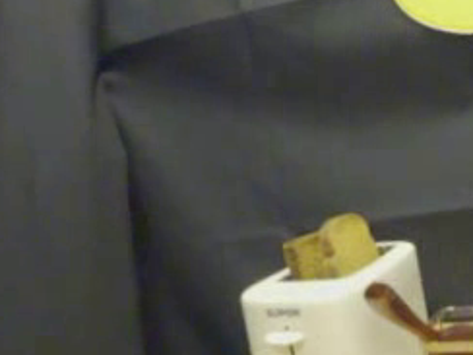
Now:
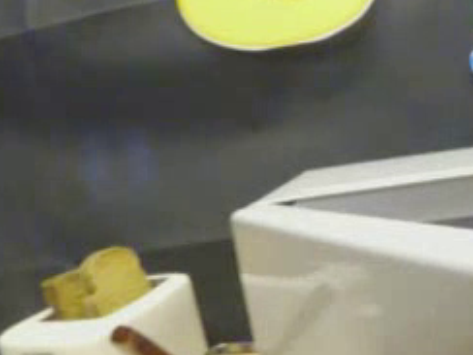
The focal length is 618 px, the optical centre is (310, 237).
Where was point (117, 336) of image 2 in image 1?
[371, 292]
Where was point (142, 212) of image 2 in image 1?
[358, 185]
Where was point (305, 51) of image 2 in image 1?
out of view
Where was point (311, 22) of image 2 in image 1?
out of view
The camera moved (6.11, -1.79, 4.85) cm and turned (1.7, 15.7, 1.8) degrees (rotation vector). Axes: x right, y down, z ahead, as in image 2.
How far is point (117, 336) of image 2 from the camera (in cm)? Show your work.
Same point in image 1: (371, 292)
Lens distortion: too large to triangulate
Depth ≈ 44.5 cm
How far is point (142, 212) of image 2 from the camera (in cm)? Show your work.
Same point in image 1: (358, 185)
Lens distortion: too large to triangulate
Depth ≈ 84.5 cm
